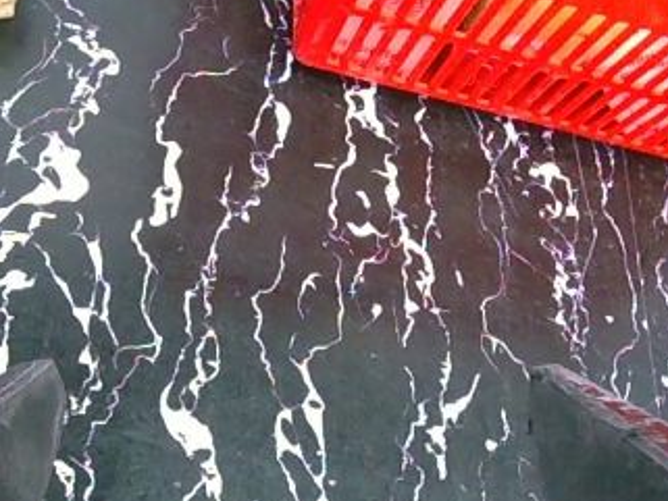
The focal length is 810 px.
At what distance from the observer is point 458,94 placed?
497 mm

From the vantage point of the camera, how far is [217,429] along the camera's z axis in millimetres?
364

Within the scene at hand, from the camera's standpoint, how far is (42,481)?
0.442 ft

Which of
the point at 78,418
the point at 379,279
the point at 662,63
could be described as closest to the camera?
the point at 78,418

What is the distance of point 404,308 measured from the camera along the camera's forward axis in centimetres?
43.5

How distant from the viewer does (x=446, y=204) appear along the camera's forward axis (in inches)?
18.93

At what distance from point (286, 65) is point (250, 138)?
0.203 ft

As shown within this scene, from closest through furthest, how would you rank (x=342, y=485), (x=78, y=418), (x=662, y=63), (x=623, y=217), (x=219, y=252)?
(x=78, y=418) → (x=342, y=485) → (x=219, y=252) → (x=662, y=63) → (x=623, y=217)

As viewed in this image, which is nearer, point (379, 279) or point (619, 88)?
point (379, 279)

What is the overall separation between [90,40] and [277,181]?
0.127 metres

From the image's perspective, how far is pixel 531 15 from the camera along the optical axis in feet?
1.429

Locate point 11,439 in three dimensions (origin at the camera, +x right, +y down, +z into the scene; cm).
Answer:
(-4.9, 2.9, 12.1)

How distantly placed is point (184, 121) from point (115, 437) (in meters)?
0.176

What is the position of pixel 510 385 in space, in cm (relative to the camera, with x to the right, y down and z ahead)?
(9.5, 7.3, 43.9)

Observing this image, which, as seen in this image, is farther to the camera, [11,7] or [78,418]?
[11,7]

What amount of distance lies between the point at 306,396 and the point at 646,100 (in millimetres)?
282

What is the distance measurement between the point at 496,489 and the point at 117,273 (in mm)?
215

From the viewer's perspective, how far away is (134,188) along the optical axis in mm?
405

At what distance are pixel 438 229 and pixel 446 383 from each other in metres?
0.093

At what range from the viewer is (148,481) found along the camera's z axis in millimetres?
342

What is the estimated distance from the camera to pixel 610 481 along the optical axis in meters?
0.110

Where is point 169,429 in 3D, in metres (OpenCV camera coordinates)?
(-0.073, 0.079, 0.355)

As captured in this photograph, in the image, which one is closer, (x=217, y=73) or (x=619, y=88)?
(x=217, y=73)
